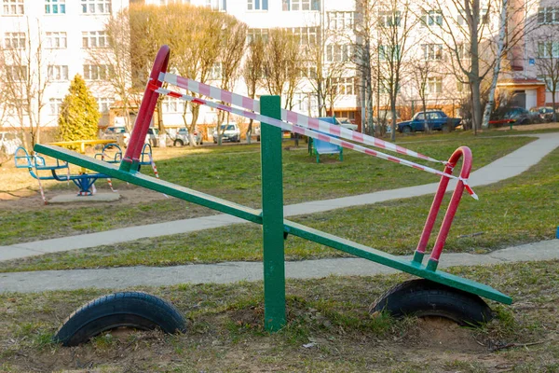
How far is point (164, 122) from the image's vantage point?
196 feet

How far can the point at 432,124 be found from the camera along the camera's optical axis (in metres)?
46.2

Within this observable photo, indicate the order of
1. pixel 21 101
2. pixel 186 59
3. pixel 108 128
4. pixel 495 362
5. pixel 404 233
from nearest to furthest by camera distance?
1. pixel 495 362
2. pixel 404 233
3. pixel 21 101
4. pixel 186 59
5. pixel 108 128

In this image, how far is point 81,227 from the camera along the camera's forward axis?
952 cm

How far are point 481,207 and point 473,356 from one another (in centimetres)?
655

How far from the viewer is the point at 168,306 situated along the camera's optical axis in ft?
13.0

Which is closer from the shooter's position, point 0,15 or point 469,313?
point 469,313

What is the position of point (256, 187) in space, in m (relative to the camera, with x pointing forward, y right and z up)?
(14.58, -0.51, -0.03)

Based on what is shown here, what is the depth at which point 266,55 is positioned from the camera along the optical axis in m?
44.7

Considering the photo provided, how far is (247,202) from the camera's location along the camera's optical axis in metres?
12.0

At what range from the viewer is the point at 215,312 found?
14.1 ft

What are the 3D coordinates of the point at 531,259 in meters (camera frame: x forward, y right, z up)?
(5.99, 2.32, -0.67)

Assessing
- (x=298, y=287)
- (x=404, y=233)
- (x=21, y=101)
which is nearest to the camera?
(x=298, y=287)

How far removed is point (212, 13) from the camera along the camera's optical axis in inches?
1671

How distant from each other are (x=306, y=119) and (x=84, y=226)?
650 cm

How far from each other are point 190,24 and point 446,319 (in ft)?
126

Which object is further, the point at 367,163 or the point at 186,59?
the point at 186,59

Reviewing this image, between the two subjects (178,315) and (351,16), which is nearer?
(178,315)

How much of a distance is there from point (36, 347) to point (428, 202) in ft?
25.8

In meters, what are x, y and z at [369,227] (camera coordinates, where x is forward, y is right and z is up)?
(8.34, 1.15, -0.52)

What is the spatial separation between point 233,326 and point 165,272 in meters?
2.07

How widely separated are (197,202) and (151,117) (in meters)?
0.61

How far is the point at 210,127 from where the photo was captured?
5681 cm
